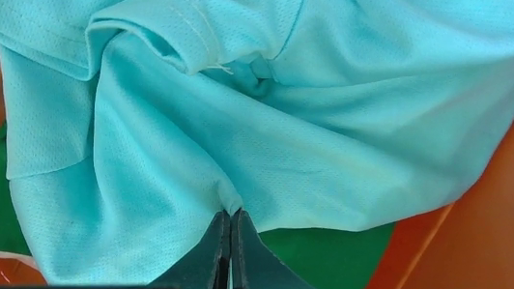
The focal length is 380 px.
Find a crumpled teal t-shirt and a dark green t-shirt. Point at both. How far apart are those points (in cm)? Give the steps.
Crumpled teal t-shirt: at (240, 104), depth ≈ 15.6 cm
Dark green t-shirt: at (336, 259), depth ≈ 20.1 cm
Gap across the image ≈ 9.0 cm
Depth gap = 20.1 - 15.6 = 4.5 cm
Straight-line distance = √(gap across the image² + depth gap²) = √(9.0² + 4.5²) = 10.1 cm
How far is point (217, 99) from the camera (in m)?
0.155
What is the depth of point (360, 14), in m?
0.140
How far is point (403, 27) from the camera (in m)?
0.135
